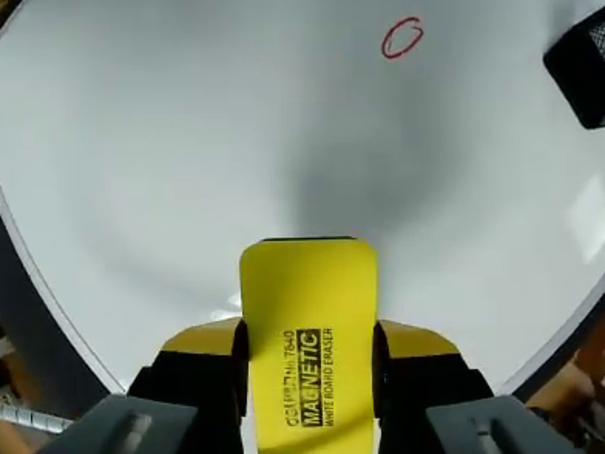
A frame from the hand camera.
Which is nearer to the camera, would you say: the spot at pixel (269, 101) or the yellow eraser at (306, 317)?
yellow eraser at (306, 317)
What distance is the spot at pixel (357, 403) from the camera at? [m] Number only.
0.102
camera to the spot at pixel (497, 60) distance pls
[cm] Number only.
17.4
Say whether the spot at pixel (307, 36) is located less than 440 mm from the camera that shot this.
yes
